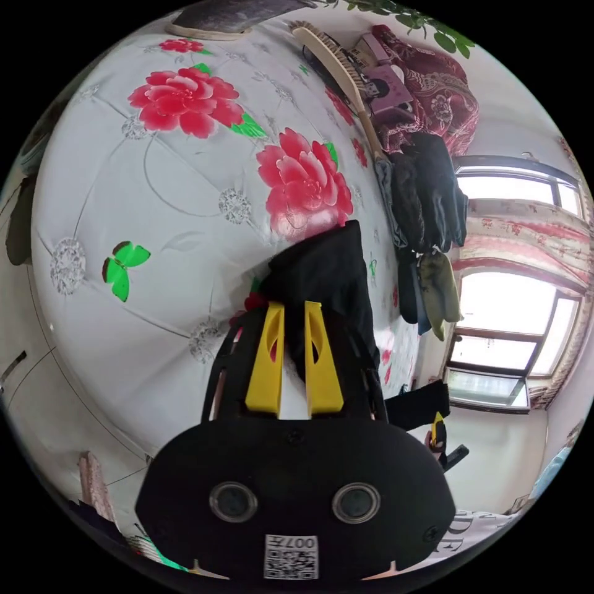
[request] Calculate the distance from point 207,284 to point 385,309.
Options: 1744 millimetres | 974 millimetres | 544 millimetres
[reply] 544 millimetres
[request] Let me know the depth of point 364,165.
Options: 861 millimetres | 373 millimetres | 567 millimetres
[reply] 373 millimetres
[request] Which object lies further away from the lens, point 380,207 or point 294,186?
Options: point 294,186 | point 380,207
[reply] point 380,207
